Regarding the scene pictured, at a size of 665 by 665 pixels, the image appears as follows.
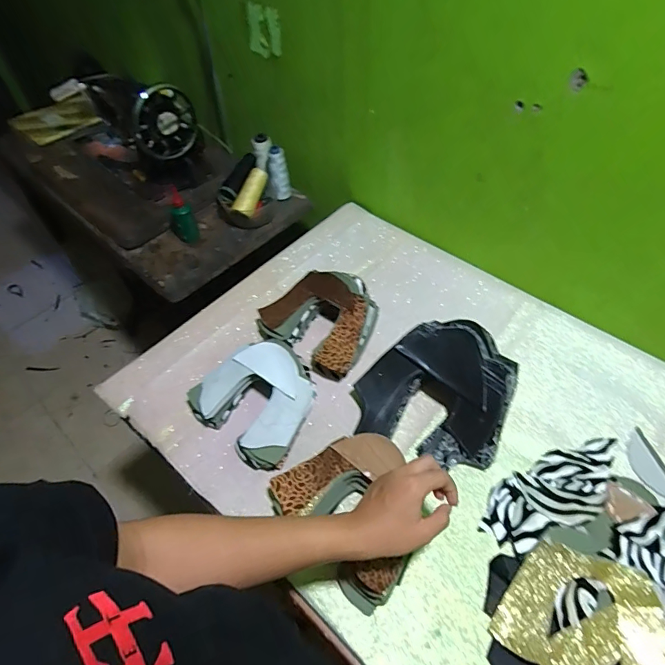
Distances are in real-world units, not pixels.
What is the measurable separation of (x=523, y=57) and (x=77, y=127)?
3.421ft

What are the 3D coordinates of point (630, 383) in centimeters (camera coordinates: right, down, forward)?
(44.2, 7.5, 63.0)

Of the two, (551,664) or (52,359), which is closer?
(551,664)

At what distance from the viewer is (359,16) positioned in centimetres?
65.6

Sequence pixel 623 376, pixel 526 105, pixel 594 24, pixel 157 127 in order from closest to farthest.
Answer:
pixel 594 24
pixel 526 105
pixel 623 376
pixel 157 127

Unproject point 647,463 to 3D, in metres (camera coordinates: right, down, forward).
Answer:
(0.413, 0.172, 0.556)

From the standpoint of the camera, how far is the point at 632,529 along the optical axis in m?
0.50

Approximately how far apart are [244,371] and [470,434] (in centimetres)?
31.9

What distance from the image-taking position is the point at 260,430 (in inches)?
22.51

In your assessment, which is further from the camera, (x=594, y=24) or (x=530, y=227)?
(x=530, y=227)

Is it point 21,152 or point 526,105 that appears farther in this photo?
point 21,152

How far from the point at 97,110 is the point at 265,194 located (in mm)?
490

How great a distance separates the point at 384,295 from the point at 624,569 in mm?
504

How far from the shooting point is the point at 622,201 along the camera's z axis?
1.847ft

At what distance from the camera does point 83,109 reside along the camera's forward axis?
1027mm

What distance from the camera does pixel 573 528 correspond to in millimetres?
501

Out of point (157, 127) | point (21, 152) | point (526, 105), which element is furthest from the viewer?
point (21, 152)

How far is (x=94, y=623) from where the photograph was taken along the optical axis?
0.17m

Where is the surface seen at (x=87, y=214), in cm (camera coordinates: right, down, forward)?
(-51.8, -25.0, 89.7)

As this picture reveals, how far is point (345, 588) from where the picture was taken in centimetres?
48.8

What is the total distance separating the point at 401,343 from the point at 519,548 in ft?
0.94

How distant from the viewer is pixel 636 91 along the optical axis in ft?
1.55

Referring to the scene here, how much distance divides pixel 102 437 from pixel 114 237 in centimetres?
83.8
